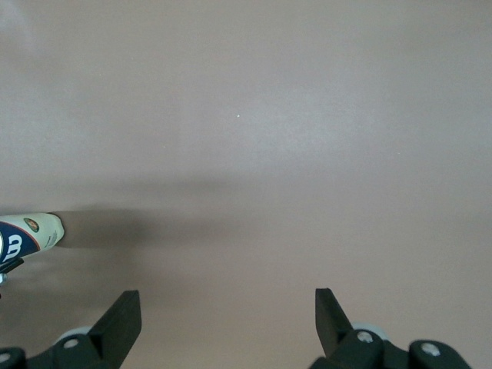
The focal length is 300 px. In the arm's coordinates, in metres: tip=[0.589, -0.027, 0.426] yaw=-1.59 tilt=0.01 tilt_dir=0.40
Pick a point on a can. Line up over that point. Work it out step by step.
Can: at (30, 235)
Where the gripper would land: (241, 193)
Error right in the picture ≈ -0.330 m
Error up in the picture ≈ -0.045 m
Picture right, in the arm's axes = (cos(yaw), sin(yaw)) = (cos(-1.59), sin(-1.59)) = (-0.019, -1.000)
Picture up, in the arm's axes = (-sin(yaw), cos(yaw)) = (1.000, -0.019)
Move = error right · picture right + error up · picture up = -0.330 · (-0.019, -1.000) + (-0.045) · (1.000, -0.019) = (-0.039, 0.331) m
Target = tip + move = (0.589, -0.027) + (-0.039, 0.331) = (0.550, 0.304) m
Distance to move = √((-0.039)² + 0.331²) = 0.333 m
Already lined up (within 0.02 m)? 0.333 ≥ 0.02, so no
